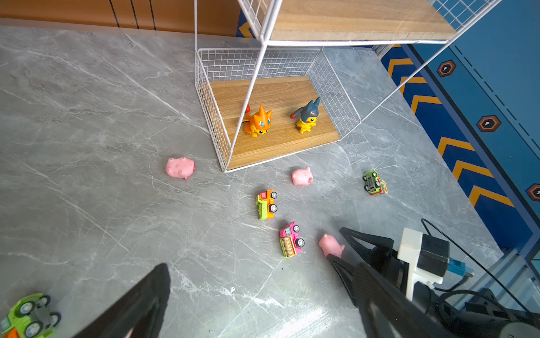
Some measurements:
1. Approach-axis distance from fingertips to the orange car located at (265, 197), please.
[A] 0.111 meters
[B] 0.210 meters
B
2. What left-right shift would put the TCP in line with the orange car located at (265, 197)?
0.007 meters right
3. How far sideways must you move the gripper to be aligned with the pink car located at (291, 242)?
[A] 0.050 meters right
[B] 0.050 meters left
A
4. Along the approach axis, how far is the pink car located at (291, 242) ahead of the jaws?
[A] 0.077 meters
[B] 0.166 meters
B
